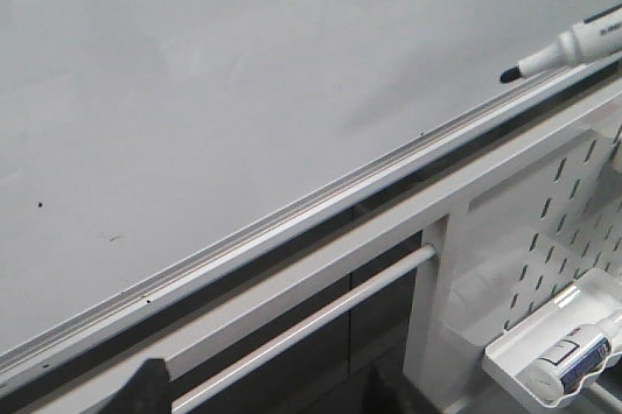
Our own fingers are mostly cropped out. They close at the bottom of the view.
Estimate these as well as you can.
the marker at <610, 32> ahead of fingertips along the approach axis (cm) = 9.9
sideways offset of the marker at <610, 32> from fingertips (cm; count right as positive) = +11.2
